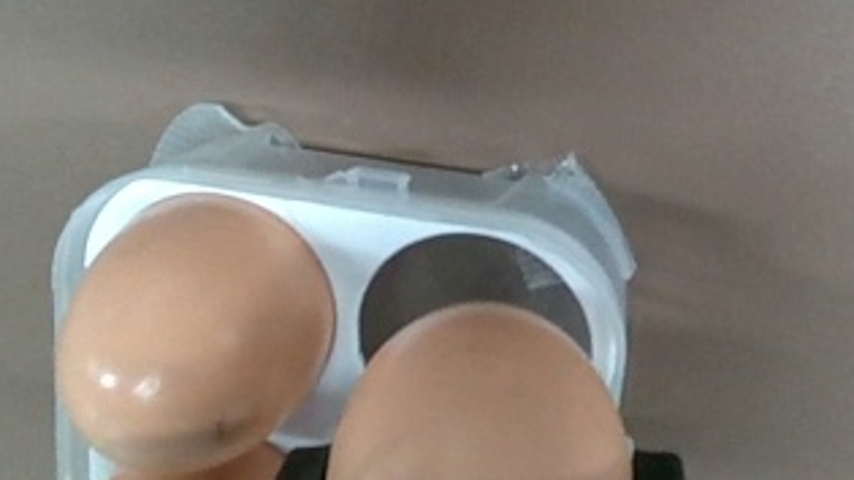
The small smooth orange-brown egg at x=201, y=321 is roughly 4.5cm across.
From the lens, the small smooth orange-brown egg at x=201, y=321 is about 16.7cm away.
